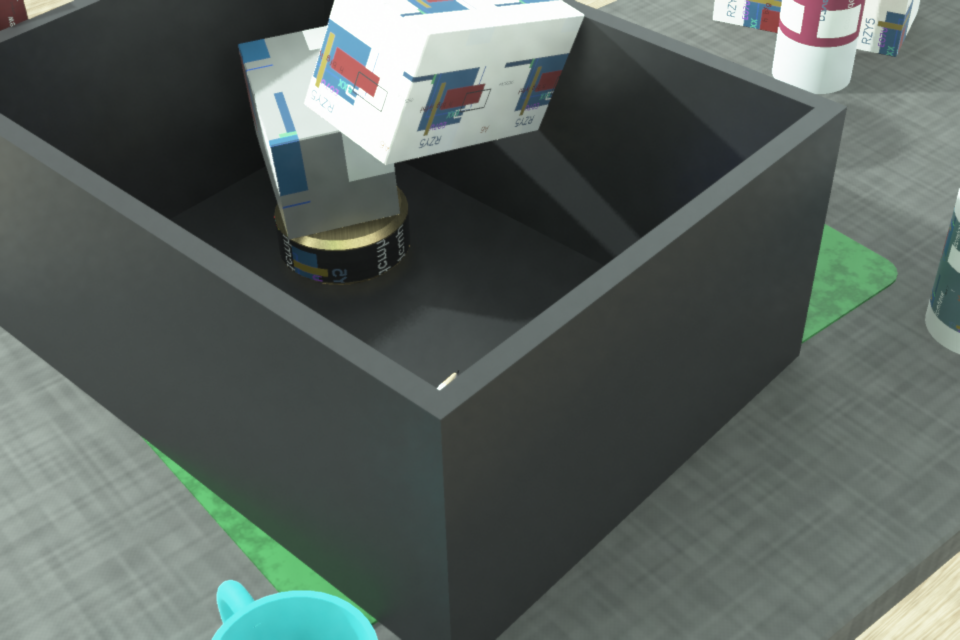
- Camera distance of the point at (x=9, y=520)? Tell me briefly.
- Somewhere near 27.3 inches.
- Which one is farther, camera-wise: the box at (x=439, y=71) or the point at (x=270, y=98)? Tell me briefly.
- The farther one is the point at (x=270, y=98).
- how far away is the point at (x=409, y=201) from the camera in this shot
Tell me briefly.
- Roughly 35.4 inches.
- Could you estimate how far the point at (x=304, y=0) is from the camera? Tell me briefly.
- About 35.2 inches.
